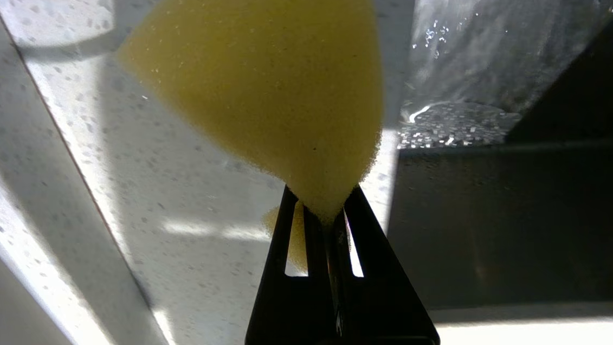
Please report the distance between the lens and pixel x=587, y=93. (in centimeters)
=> 40.0 centimeters
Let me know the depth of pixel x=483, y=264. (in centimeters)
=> 31.4 centimeters
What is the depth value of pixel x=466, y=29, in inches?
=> 13.9 inches
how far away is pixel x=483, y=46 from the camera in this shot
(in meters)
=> 0.365 meters
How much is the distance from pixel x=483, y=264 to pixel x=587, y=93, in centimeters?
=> 24.3 centimeters
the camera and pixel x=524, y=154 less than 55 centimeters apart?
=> yep
